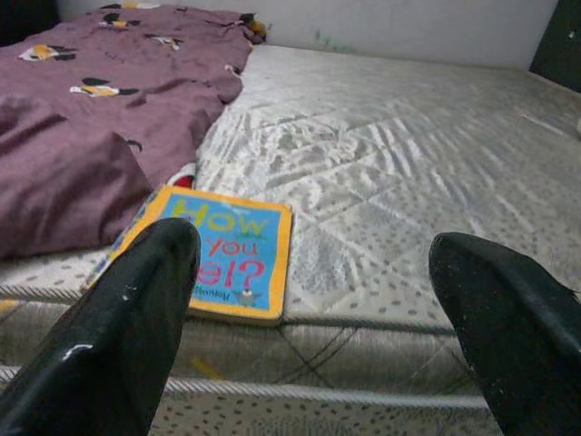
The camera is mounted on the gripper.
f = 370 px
1. Need to know the nearer one: the book seen at column 223, row 254 or the spot at column 21, row 44.
the book seen at column 223, row 254
2. How far back from the lens is the spot at column 68, row 155?
roughly 35.9 cm
3. is the spot at column 528, row 421 nearer to camera compared to the spot at column 345, row 291
Write 1 for yes and 0 for no.
1
